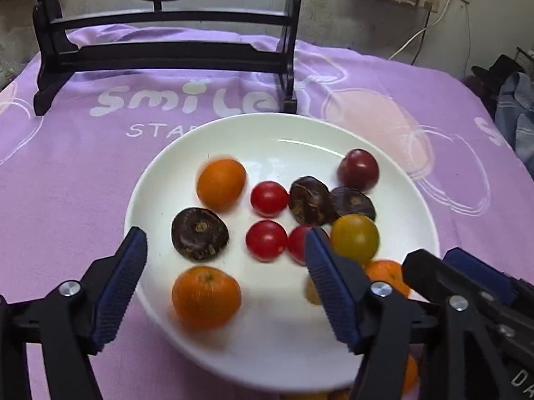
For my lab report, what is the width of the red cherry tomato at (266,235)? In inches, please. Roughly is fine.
The red cherry tomato at (266,235): about 1 in.

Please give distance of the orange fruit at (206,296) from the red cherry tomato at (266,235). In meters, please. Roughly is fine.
Looks like 0.06 m.

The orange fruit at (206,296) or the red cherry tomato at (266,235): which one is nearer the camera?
The nearer one is the orange fruit.

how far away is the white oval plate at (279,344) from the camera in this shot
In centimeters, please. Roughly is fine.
Depth: 16 cm.

